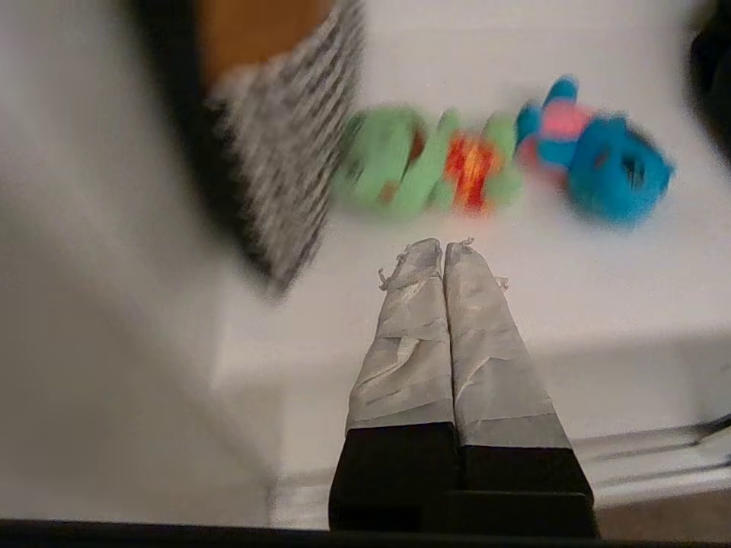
Question: am i right that the point at x=164, y=109 is further from camera than the point at x=250, y=347
Write 1 for yes and 0 for no.
Answer: 0

Question: how far the point at x=659, y=144 from the point at x=253, y=167
Use mm. Tell me briefly.
Answer: I get 487 millimetres.

Question: What's the camera's distance to the point at x=285, y=209? Use mm. Tell me briefly.
Answer: The camera is 393 millimetres from the point at x=285, y=209.

